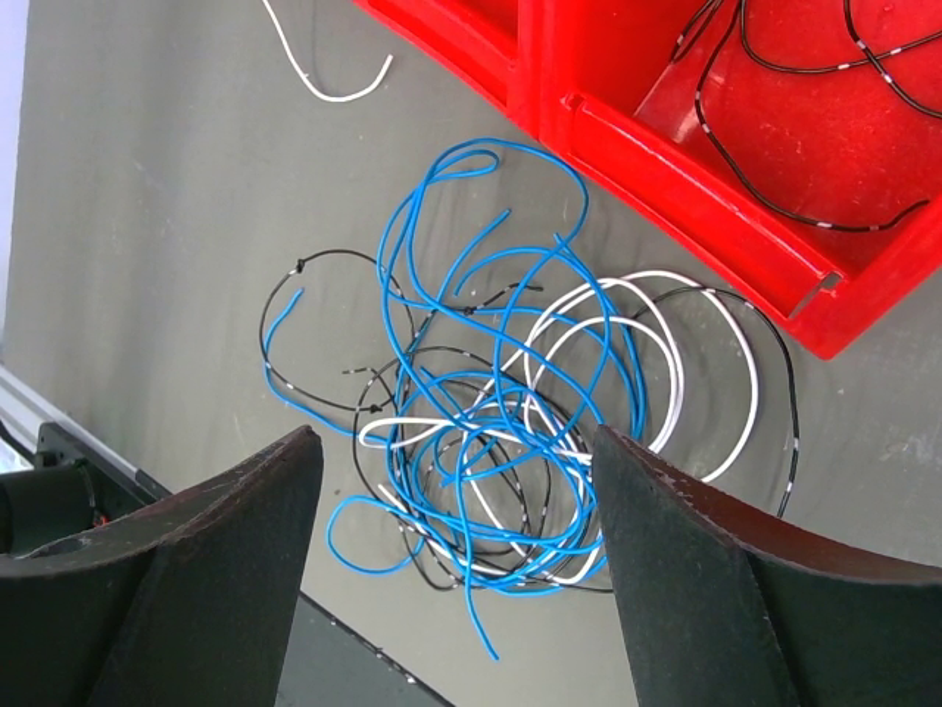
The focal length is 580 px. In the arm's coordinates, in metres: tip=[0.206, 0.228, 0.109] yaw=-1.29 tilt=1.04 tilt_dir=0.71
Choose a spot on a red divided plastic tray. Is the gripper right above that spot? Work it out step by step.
Red divided plastic tray: pixel (583, 74)
Where the gripper would land: (579, 419)
Error right in the picture ≈ 0.016 m
Error up in the picture ≈ 0.110 m
Picture right, in the arm's axes = (cos(yaw), sin(yaw)) = (cos(-1.29), sin(-1.29)) = (0.277, -0.961)
Picture up, in the arm's axes = (-sin(yaw), cos(yaw)) = (0.961, 0.277)
Move = error right × picture right + error up × picture up = 0.016 × (0.277, -0.961) + 0.110 × (0.961, 0.277) = (0.110, 0.015) m
Goal = tip + move = (0.206, 0.228) + (0.110, 0.015) = (0.316, 0.243) m
Distance to move = √(0.110² + 0.015²) = 0.111 m
Lined up (within 0.02 m)? 0.111 ≥ 0.02, so no
